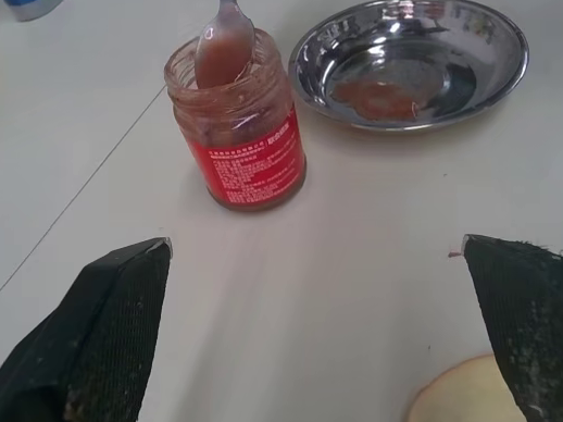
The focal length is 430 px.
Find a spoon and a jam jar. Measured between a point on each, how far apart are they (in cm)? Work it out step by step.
Spoon: at (225, 44), depth ≈ 19.1 cm
Jam jar: at (240, 131), depth ≈ 19.2 cm
Offset in the image plane ≈ 3.9 cm
Depth offset = 19.2 - 19.1 = 0.1 cm
Total distance = √(offset in the image plane² + depth offset²) = √(3.9² + 0.1²) = 3.9 cm
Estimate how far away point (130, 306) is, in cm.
7.6
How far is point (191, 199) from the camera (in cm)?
25.4
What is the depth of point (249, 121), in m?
0.190
